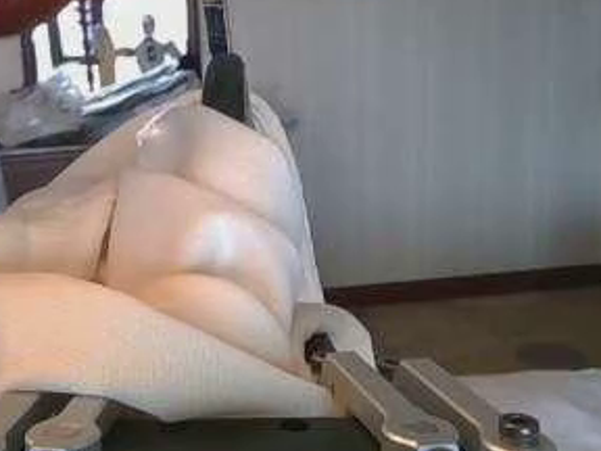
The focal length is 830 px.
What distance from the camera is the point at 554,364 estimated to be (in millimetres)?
3233

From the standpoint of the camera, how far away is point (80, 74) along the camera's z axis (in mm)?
3174

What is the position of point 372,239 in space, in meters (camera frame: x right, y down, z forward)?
(0.304, 0.053, 3.718)

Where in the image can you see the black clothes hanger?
[222,90]

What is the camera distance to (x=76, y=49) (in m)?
3.144

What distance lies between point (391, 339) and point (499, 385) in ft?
5.902

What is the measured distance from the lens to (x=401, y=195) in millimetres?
3697

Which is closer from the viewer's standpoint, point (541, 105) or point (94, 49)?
point (94, 49)

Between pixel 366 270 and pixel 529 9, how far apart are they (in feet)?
4.319

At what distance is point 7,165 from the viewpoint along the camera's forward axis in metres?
2.768

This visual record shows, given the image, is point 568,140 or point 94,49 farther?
point 568,140

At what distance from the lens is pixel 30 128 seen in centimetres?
279.7

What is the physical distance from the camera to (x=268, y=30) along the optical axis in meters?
3.364

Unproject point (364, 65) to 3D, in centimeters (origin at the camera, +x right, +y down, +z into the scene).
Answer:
(26.2, -67.7, 350.3)

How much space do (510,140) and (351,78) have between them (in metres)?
0.775

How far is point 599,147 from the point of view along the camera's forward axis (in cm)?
385.5

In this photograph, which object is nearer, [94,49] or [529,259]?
[94,49]

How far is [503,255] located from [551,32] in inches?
39.42
